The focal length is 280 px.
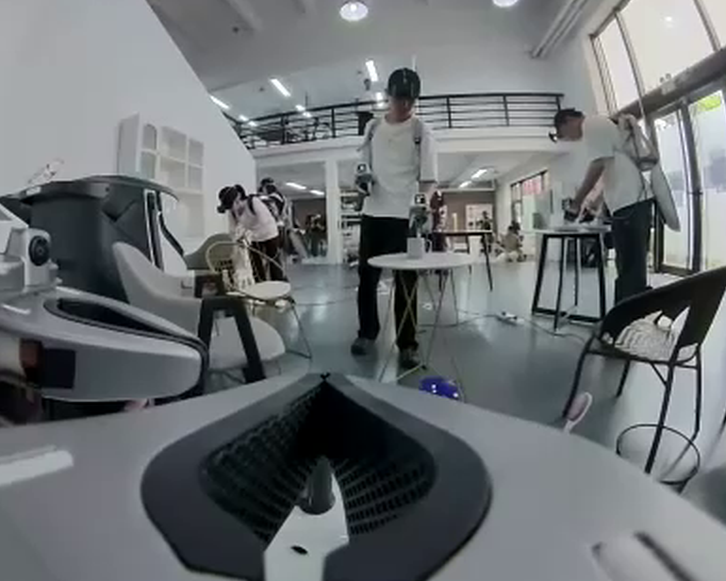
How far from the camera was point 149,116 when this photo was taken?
197.3cm

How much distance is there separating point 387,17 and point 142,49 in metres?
5.22

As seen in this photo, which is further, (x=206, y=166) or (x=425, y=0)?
(x=425, y=0)

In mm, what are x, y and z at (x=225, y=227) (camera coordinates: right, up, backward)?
(-1838, 810, -3467)

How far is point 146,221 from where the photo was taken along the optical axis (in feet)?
3.29

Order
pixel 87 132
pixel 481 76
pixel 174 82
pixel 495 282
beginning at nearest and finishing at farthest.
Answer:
pixel 87 132, pixel 174 82, pixel 495 282, pixel 481 76

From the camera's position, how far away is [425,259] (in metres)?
1.25

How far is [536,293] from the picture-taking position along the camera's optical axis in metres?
2.39

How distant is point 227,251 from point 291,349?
77.3 centimetres

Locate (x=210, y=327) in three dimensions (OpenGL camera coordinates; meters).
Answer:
(-0.401, -0.109, -0.702)

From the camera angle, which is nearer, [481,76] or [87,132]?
[87,132]

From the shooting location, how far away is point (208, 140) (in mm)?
2921

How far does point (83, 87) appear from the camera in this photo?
4.044 feet

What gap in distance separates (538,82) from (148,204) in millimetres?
7062

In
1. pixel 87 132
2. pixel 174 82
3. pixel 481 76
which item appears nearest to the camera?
pixel 87 132

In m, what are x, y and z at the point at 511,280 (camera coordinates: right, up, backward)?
(2.036, 0.094, -3.756)

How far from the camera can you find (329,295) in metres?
3.33

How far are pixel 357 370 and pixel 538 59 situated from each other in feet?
23.12

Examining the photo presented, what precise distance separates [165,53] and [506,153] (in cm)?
608.3

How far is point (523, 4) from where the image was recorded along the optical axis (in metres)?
3.68

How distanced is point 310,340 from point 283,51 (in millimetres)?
6525

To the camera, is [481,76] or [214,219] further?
[481,76]

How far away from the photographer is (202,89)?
2.67m
